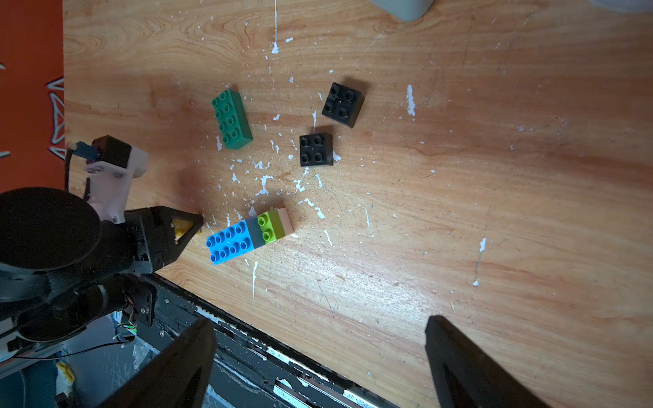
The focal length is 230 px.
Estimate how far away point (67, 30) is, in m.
0.486
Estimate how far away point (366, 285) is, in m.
0.250
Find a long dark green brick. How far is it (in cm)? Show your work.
Pixel: (232, 120)
Edges: (218, 123), (245, 115)
Apparent span = √((245 − 218)² + (123 − 115)²) = 28 px
Actual span ≈ 3.6 cm
Depth = focal length × actual span / apparent span = 230 × 3.6 / 28 = 29.6 cm
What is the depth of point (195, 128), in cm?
34.6
